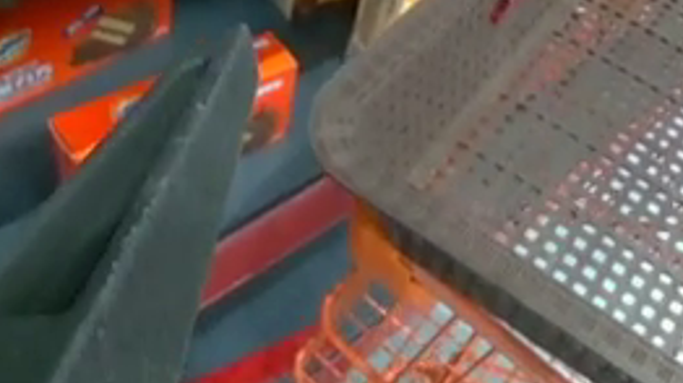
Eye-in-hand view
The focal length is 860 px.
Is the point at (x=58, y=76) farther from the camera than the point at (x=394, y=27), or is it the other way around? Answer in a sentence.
My answer is the point at (x=58, y=76).
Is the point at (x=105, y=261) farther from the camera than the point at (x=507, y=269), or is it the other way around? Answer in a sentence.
My answer is the point at (x=507, y=269).
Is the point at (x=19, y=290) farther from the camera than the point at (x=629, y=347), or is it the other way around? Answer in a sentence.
My answer is the point at (x=629, y=347).
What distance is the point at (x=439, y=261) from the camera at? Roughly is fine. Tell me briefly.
Maybe 0.34 m.
